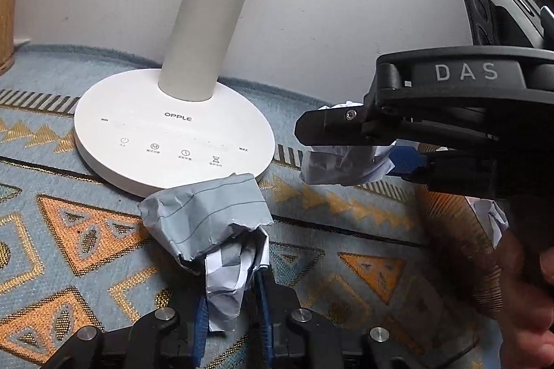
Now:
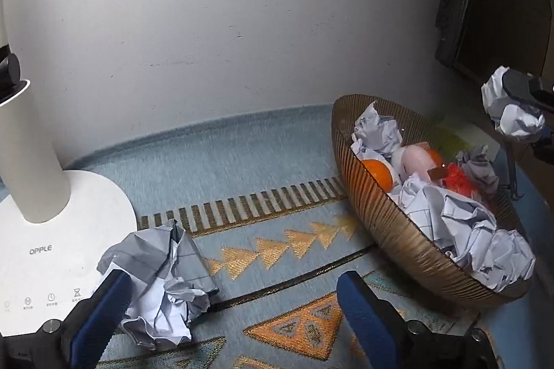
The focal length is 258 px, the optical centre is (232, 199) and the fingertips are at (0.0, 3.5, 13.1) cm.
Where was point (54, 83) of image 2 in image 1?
[248, 9]
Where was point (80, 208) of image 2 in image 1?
[222, 107]
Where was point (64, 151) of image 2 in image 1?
[222, 63]
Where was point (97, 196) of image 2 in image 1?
[238, 106]
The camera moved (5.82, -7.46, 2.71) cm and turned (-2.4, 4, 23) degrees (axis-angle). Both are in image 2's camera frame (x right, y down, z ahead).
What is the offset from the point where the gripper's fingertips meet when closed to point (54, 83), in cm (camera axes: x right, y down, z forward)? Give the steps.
Same point in image 1: (248, 9)
Lens distortion: too large to triangulate
Estimated depth ≈ 14.7 cm
Right of the camera ≈ -13.5 cm
Down from the camera ≈ -8.8 cm
Offset = (right, down, depth) - fingertips = (-13.5, -8.8, 14.7) - (0.0, 3.5, 13.1) = (-13.5, -12.3, 1.6) cm
Between the fingers? no
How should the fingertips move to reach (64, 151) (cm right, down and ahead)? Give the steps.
Same point in image 1: (222, 63)
Lens distortion: too large to triangulate
Estimated depth ≈ 19.0 cm
Right of the camera ≈ -14.9 cm
Down from the camera ≈ -4.3 cm
Offset = (right, down, depth) - fingertips = (-14.9, -4.3, 19.0) - (0.0, 3.5, 13.1) = (-14.9, -7.8, 5.9) cm
Between the fingers? no
